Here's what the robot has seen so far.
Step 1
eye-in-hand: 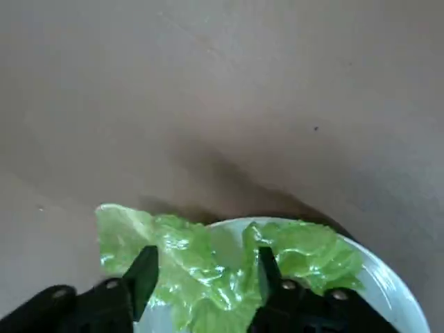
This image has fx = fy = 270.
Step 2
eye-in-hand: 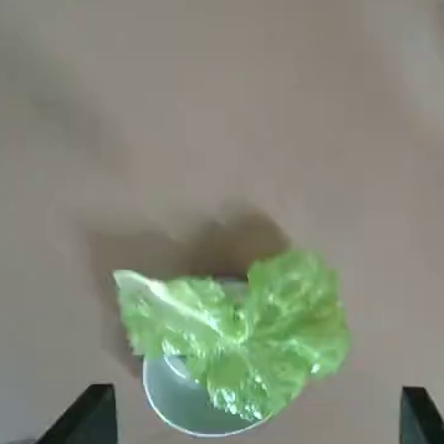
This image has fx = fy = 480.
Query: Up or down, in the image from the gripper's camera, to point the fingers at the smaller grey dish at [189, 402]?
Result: I'd say down.
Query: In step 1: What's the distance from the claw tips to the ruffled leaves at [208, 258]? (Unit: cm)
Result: The gap is 0.6 centimeters.
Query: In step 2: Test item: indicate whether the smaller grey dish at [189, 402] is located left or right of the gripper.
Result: Left!
